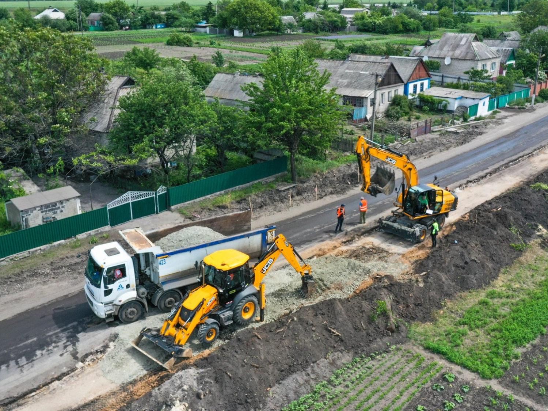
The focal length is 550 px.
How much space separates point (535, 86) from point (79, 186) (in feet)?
165

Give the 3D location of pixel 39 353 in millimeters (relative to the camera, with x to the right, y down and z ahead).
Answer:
(-8021, 5044, 19012)

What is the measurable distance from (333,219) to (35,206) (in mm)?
15487

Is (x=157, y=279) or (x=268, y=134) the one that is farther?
(x=268, y=134)

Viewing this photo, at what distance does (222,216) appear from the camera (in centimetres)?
2475

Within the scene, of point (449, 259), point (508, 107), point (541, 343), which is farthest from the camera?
point (508, 107)

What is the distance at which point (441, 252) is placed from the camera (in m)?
25.2

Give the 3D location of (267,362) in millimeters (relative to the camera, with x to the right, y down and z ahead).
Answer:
(-201, 4979, 17580)

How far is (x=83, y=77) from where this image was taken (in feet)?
119

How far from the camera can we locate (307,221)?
30315 mm

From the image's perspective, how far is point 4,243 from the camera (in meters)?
25.5

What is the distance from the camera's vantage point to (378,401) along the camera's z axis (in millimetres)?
16322

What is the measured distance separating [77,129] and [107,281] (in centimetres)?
1834

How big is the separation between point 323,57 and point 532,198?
155 ft

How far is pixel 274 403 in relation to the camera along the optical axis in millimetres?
16282

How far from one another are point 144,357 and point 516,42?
7579cm

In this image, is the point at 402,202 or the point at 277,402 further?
the point at 402,202

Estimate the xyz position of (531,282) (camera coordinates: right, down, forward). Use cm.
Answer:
(1084, 323, 2325)

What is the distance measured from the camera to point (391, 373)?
57.8 feet

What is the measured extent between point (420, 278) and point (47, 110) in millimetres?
25155

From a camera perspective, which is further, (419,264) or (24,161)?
(24,161)

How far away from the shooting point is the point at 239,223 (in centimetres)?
2529

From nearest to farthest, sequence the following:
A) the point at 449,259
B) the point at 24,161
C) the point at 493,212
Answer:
the point at 449,259, the point at 493,212, the point at 24,161
